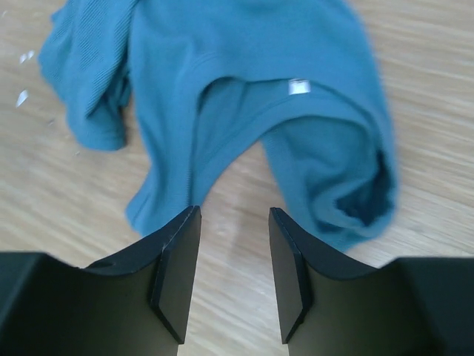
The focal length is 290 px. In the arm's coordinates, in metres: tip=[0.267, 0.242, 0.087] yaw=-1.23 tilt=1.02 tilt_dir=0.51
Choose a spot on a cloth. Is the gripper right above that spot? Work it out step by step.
Cloth: at (211, 67)
Spot straight below the gripper: (259, 213)
Gap right in the image ≈ -0.023 m
Gap up in the image ≈ 0.096 m
Image right, in the arm's axes = (cos(yaw), sin(yaw)) = (cos(-1.23), sin(-1.23)) = (0.334, -0.942)
Image up, in the arm's axes = (-sin(yaw), cos(yaw)) = (0.942, 0.334)
Move = gap right × image right + gap up × image up = -0.023 × (0.334, -0.942) + 0.096 × (0.942, 0.334) = (0.083, 0.054) m
New position = tip + move = (0.267, 0.242) + (0.083, 0.054) = (0.350, 0.296) m
Distance to move = √(0.083² + 0.054²) = 0.099 m
Lined up (within 0.02 m)? 0.099 ≥ 0.02, so no
